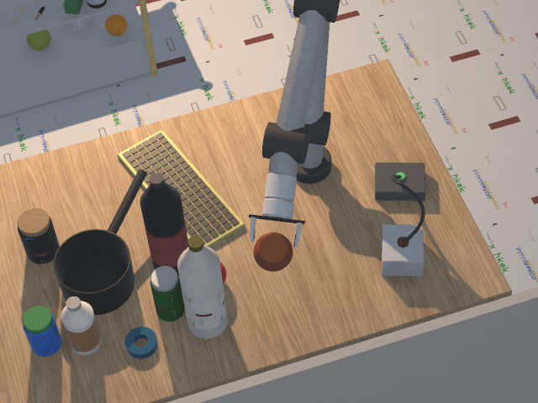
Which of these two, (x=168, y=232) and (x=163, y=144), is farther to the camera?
(x=163, y=144)

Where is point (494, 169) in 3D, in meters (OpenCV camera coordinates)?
(0.704, -0.101, 3.770)

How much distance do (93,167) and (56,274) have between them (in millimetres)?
384

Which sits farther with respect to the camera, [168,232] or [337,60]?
[337,60]

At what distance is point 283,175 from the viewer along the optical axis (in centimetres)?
254.9

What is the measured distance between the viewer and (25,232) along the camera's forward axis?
2671mm

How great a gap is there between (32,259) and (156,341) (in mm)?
368

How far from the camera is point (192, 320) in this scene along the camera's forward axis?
2588mm

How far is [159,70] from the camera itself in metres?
4.07

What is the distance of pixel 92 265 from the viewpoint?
2.75m

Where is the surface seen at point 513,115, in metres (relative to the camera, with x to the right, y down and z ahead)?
(0.787, -0.278, 3.896)

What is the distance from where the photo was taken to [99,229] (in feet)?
8.87

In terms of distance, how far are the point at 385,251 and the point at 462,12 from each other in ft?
5.68

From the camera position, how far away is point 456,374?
237.7 centimetres

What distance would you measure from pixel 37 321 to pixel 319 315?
60.9 centimetres

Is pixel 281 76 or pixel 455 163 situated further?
pixel 281 76

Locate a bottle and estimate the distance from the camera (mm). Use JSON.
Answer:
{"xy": [81, 327], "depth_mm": 2530}

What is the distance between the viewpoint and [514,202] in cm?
369.1
